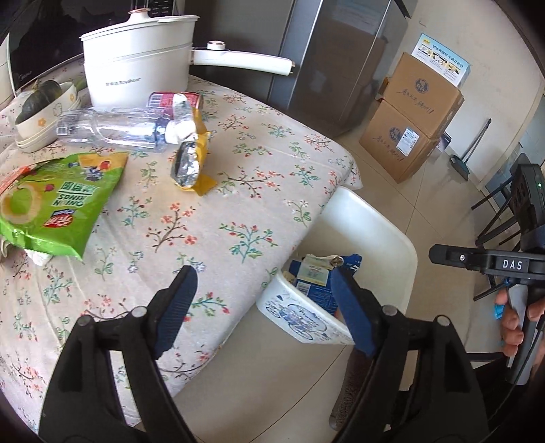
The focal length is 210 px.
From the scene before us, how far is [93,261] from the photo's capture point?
0.498 feet

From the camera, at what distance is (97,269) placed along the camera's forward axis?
0.489 ft

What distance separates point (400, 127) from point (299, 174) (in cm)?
87.1

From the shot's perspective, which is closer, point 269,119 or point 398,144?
point 269,119

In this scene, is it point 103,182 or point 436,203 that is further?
point 436,203

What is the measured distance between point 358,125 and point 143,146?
3.989 ft

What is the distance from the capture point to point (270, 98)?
1.650 feet

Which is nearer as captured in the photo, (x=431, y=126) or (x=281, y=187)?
(x=281, y=187)

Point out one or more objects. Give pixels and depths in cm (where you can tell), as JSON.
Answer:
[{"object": "red can", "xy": [164, 101], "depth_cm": 26.1}, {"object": "grey fridge", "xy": [341, 51], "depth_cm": 42.9}, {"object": "yellow foil wrapper", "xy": [191, 160], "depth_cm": 18.8}, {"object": "clear plastic bottle", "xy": [112, 128]}, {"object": "white bin", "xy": [375, 218], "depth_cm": 34.7}, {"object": "white electric pot", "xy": [136, 65], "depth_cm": 21.8}]

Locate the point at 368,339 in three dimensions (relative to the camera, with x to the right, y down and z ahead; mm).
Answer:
(39, 47, 61)

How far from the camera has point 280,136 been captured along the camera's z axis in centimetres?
32.8

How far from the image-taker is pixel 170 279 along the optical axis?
16.5 centimetres

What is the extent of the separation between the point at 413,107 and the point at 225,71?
32.53 inches

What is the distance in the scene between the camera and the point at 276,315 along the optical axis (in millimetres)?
378

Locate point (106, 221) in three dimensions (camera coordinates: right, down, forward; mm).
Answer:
(-169, 7, 179)

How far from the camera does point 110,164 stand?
21.2 centimetres

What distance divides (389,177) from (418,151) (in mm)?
216

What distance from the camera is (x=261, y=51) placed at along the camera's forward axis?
1.396 ft
